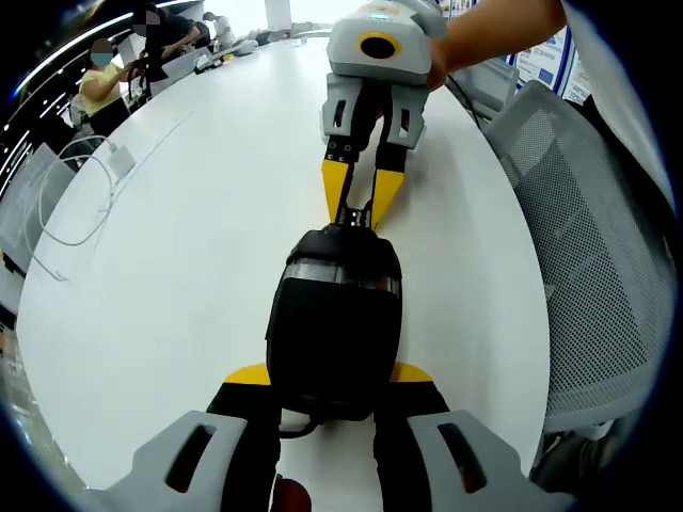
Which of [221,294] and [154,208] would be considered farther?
[154,208]

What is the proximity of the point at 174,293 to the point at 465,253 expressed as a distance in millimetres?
260

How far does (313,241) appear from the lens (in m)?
0.07

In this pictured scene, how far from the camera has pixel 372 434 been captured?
0.11 meters

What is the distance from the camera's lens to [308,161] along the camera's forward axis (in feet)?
0.76

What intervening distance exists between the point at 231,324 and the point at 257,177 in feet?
0.50

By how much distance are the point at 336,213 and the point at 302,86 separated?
1.250 feet

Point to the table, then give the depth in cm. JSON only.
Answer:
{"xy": [213, 192], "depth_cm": 21.4}

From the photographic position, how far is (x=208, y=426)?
49 mm

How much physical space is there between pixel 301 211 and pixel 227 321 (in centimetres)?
11.2

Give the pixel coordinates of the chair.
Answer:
[598,267]

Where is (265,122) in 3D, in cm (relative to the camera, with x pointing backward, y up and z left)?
(-28.6, 20.5, 10.7)

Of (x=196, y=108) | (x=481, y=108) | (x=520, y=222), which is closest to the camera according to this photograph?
(x=520, y=222)

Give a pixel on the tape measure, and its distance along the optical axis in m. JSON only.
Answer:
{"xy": [336, 320], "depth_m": 0.063}

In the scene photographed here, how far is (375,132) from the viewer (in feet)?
0.85

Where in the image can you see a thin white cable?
(110,195)

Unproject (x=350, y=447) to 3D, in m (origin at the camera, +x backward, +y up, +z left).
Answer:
(-0.105, -0.122, -0.010)

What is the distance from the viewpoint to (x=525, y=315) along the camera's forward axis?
0.15 m

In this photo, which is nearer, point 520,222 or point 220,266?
point 220,266

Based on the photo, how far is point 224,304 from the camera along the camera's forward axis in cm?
15.6

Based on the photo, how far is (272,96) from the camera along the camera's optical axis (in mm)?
347
